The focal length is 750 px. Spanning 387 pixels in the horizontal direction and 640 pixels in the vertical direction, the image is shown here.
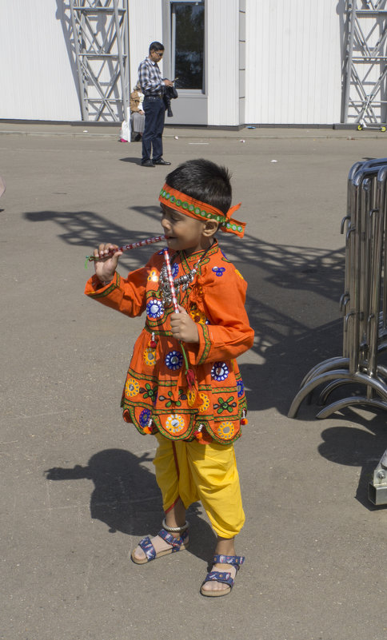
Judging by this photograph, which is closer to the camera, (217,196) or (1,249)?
(217,196)

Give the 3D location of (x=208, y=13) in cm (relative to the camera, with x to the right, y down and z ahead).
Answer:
(35, -735, 1803)

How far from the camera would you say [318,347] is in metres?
5.09

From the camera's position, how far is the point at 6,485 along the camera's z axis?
347cm

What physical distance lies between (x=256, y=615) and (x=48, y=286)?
439cm

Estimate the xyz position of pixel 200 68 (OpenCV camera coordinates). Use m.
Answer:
(0.17, -6.40, 19.12)

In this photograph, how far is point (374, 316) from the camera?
3781 millimetres

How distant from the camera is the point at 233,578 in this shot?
9.19 ft

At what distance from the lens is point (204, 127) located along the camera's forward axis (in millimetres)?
19281

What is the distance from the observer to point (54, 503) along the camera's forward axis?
3.33m

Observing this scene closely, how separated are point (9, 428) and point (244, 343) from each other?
1939 mm

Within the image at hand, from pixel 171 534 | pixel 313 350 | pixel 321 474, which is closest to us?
pixel 171 534

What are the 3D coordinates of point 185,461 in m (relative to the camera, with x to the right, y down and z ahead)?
(-0.03, 0.54, 2.85)

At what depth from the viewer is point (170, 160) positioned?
14.2 metres

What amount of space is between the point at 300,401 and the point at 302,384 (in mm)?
178

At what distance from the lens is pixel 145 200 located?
10.4 metres

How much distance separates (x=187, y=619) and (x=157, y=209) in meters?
7.52

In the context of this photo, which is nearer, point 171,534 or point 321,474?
point 171,534

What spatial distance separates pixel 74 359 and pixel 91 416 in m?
0.87

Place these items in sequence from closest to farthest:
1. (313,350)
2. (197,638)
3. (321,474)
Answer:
(197,638) < (321,474) < (313,350)

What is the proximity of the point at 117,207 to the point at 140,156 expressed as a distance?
5.19 m

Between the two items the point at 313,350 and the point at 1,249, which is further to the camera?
the point at 1,249

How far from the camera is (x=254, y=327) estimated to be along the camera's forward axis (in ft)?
18.1
